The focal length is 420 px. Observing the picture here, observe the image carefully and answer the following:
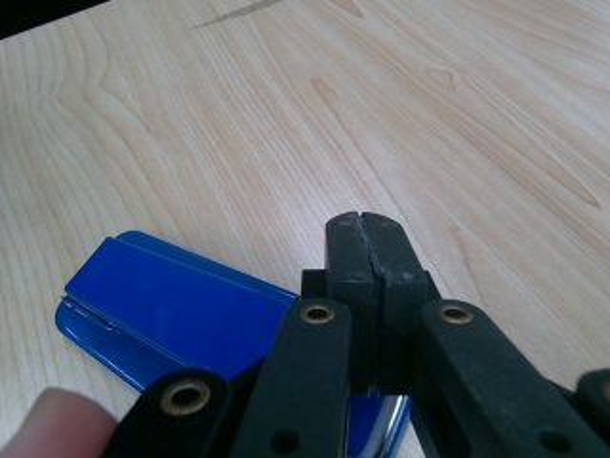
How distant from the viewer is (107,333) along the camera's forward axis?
0.154 meters

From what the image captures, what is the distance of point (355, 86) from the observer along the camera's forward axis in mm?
224

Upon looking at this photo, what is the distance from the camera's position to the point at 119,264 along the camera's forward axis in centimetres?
16.0

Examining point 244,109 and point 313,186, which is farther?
point 244,109

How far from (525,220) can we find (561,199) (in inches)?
0.79

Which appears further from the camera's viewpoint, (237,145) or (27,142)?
(27,142)

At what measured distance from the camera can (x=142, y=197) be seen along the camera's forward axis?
0.202 metres

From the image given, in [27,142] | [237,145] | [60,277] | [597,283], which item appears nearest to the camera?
[597,283]

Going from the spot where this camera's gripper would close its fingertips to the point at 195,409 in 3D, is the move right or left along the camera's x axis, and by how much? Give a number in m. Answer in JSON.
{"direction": "left", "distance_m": 0.030}

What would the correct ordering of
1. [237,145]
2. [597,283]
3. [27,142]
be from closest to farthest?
[597,283], [237,145], [27,142]

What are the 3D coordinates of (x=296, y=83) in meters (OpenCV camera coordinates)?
(-0.004, -0.082, 0.232)

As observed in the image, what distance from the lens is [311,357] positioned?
0.062 metres

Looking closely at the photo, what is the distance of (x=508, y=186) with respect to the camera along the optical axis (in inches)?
6.96

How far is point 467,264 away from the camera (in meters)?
0.160

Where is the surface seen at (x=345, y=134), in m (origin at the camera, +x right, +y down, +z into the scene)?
(0.021, -0.047, 0.206)

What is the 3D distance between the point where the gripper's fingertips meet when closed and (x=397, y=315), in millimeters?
35

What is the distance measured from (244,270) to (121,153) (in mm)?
102

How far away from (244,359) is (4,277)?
0.137m

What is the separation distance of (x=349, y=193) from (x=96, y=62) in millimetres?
195

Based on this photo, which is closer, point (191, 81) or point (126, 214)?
point (126, 214)

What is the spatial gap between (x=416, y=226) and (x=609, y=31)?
0.560ft

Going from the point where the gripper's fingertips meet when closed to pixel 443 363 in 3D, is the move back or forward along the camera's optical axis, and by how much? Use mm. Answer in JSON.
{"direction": "back", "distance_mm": 49}

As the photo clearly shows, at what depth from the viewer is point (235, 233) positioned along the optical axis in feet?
0.602

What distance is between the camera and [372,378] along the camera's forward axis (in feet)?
0.268

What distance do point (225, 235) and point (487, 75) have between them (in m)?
0.160

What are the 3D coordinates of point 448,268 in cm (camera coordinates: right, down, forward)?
(5.7, 1.5, 16.1)

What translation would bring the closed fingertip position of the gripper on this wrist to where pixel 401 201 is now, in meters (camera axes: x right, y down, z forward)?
(0.028, -0.021, 0.069)
